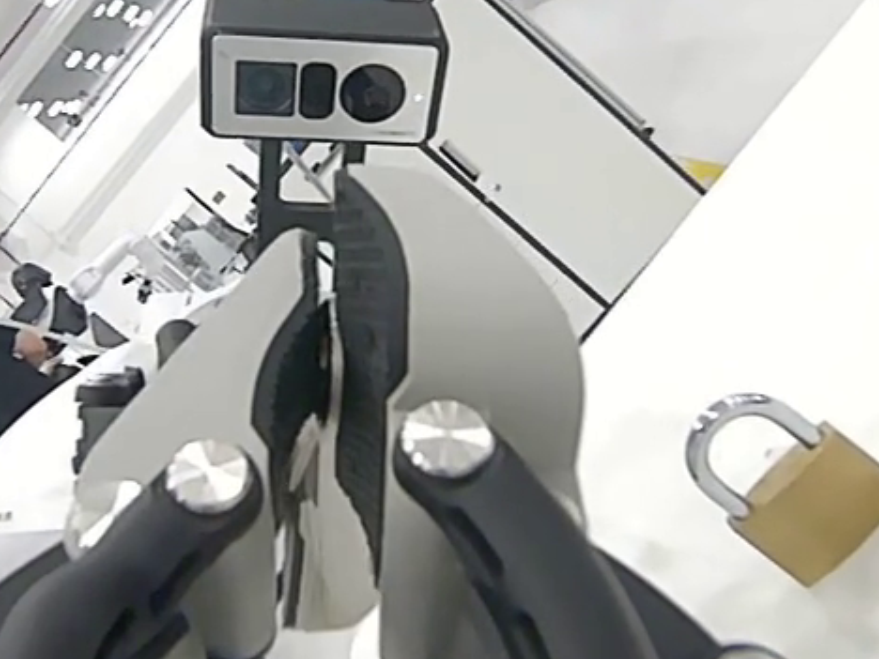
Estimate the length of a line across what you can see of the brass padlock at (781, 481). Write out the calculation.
Real size ~ 4.2 cm
Edge pixels: (740, 534), (825, 426)
Size in the image = sqrt((825 - 740)**2 + (534 - 426)**2) = 137 px
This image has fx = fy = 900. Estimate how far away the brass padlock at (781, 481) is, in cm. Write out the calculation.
Depth = focal length * real size / size in the image = 900 * 4.2 / 137 = 27.6 cm
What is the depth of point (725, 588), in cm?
30.9
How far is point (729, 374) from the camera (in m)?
0.391
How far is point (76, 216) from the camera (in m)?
6.169
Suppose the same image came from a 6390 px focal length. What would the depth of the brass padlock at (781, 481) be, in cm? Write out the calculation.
Depth = focal length * real size / size in the image = 6390 * 4.2 / 137 = 195.9 cm
